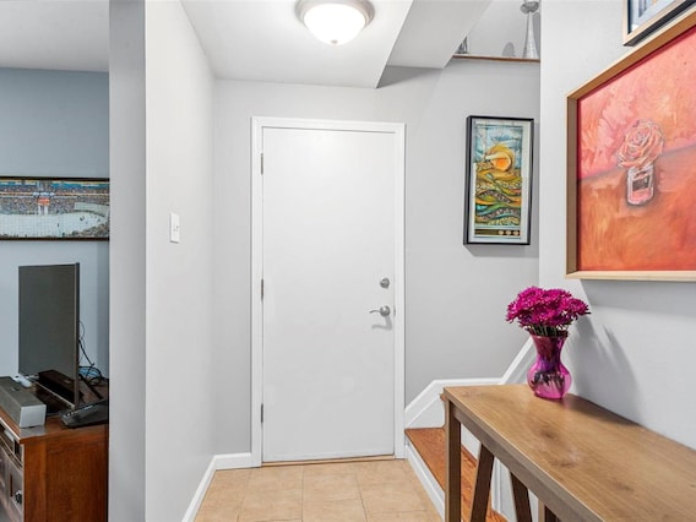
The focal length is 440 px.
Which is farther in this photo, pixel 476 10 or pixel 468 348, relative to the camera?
pixel 468 348

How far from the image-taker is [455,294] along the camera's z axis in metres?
2.80

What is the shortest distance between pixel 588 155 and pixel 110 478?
6.08ft

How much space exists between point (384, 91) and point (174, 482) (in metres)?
2.36

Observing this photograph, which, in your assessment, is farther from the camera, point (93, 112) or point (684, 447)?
point (93, 112)

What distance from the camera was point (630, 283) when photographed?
1076 mm

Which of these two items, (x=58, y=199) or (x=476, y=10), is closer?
(x=476, y=10)

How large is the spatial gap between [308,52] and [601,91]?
1566 millimetres

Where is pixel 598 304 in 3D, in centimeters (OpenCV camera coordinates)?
(69, 12, 120)

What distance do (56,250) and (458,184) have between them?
96.7 inches

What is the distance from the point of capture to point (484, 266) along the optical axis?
282 cm

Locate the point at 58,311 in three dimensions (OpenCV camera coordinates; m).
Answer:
(-1.18, 0.21, 1.86)

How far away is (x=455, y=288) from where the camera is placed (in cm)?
280

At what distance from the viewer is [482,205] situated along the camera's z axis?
2758 millimetres

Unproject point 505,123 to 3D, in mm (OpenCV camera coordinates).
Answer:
(998, -872, 2772)

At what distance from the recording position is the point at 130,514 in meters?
1.56

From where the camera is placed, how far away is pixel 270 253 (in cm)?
269

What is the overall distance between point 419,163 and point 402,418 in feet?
5.21

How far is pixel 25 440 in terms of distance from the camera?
5.32 feet

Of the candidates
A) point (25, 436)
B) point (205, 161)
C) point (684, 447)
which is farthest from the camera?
point (205, 161)

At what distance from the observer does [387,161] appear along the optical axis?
275 centimetres

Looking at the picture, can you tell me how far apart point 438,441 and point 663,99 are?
2118 millimetres

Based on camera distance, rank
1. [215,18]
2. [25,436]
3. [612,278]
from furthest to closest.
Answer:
[215,18]
[25,436]
[612,278]
